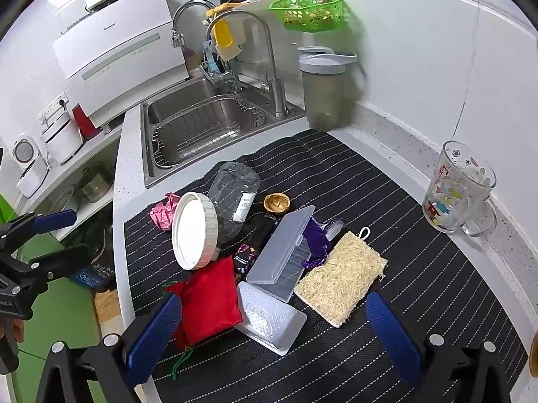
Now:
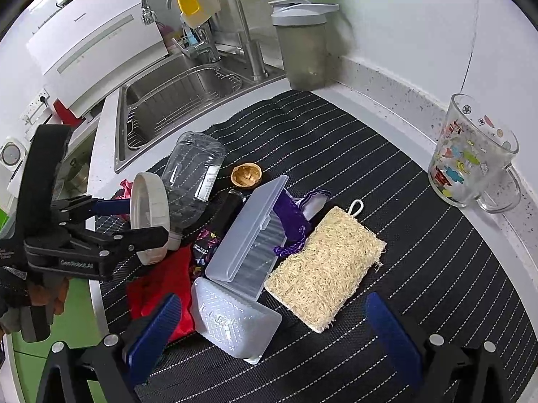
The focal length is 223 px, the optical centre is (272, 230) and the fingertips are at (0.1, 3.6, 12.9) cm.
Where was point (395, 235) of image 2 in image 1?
[395, 255]
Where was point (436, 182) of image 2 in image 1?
[428, 213]
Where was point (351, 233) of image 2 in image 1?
[361, 252]
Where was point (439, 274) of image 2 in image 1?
[430, 285]
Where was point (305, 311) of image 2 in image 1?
[327, 310]
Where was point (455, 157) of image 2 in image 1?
[444, 193]
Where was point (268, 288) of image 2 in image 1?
[297, 292]
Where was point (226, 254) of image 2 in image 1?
[267, 264]
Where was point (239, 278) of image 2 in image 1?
[277, 283]
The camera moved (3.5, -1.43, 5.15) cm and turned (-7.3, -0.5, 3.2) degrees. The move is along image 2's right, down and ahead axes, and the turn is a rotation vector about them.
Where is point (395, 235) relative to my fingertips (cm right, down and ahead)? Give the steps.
Same point in image 1: (395, 255)
Lens distortion: too large to triangulate
Depth by eye ≈ 20.0 cm
Right of the camera ≈ 12.3 cm
Down from the camera ≈ 0.5 cm
Offset = (right, down, depth) - fingertips = (12.3, 0.5, 20.0) - (0.1, 3.6, 12.9) = (12.2, -3.1, 7.1) cm
Is that point where the fingertips would close? no
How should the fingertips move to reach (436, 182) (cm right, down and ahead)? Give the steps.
Same point in image 1: (428, 213)
Lens distortion: too large to triangulate
Depth by eye ≈ 19.8 cm
Right of the camera ≈ 18.6 cm
Down from the camera ≈ -5.6 cm
Offset = (right, down, depth) - fingertips = (18.6, -5.6, 19.8) - (0.1, 3.6, 12.9) = (18.5, -9.2, 6.9) cm
Is that point where the fingertips would close? no
